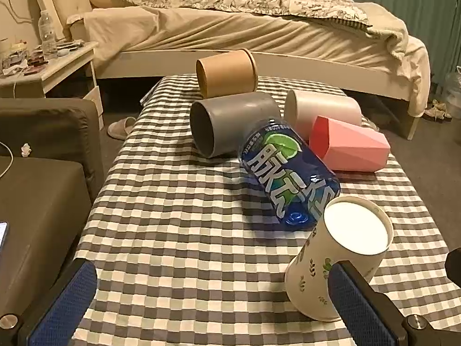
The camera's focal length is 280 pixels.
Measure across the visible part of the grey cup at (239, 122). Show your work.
Physical span ≈ 11.4 cm
Endpoints: (191, 131), (279, 115)
Apparent span = √((279 − 191)² + (131 − 115)²) = 89 px
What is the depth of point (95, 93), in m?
1.27
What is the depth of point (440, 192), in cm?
105.9
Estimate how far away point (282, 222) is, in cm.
24.8
